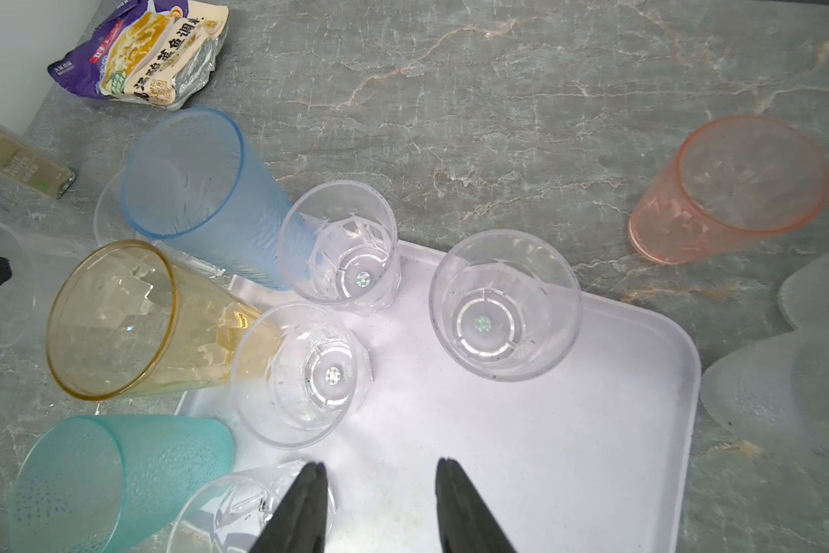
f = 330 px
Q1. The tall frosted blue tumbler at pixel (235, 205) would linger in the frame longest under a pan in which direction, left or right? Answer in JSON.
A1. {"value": "left"}

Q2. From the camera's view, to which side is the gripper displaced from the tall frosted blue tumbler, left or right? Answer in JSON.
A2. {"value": "right"}

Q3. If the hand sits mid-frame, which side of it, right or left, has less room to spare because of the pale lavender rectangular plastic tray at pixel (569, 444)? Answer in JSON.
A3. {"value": "right"}

